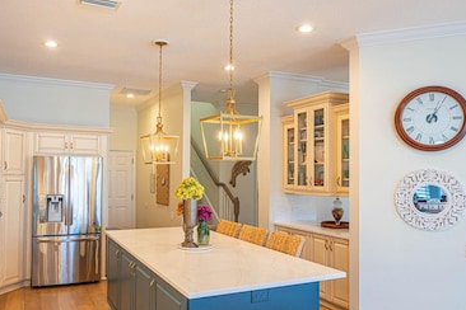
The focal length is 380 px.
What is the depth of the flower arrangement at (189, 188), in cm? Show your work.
Opposite edges: (174, 191), (204, 191)
Actual span ≈ 23.9 cm
Span in pixels = 204 − 174 = 30 px
Distance = focal length × actual span ÷ span in pixels = 380 × 23.9 ÷ 30 = 302.7 cm
